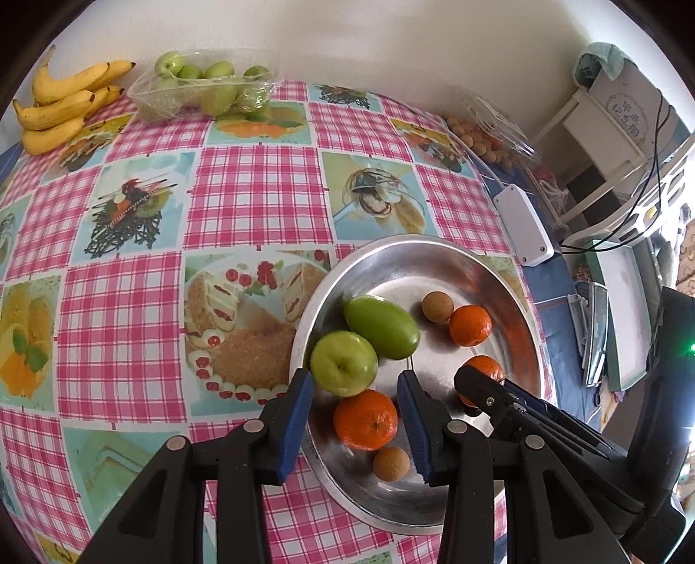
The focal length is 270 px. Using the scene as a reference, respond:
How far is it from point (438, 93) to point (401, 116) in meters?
0.11

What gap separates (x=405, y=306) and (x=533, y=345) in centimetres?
14.0

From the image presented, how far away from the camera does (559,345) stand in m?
0.29

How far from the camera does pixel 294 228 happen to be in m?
0.21

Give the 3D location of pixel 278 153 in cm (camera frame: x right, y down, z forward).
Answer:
(-7.4, -15.3, 22.9)

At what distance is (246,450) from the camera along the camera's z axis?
0.07 m

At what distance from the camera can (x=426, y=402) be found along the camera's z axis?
9.3 centimetres

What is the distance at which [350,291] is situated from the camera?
187 millimetres

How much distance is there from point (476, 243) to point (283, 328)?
23.7cm

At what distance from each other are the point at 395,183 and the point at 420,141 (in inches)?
5.08

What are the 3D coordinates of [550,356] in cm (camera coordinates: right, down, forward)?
(25.6, 6.6, 27.1)

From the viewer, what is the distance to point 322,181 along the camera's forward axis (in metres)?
0.23

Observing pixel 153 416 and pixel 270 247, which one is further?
pixel 270 247

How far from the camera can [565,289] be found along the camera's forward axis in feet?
1.14

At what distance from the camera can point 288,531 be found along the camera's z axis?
128 millimetres

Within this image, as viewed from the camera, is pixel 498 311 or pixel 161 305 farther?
pixel 498 311

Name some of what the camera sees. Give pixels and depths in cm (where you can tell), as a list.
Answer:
- green apple [344, 362]: 13.4 cm
- oval green fruit [382, 327]: 17.1 cm
- desk [121, 312]

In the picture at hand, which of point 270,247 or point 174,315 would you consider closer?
point 174,315
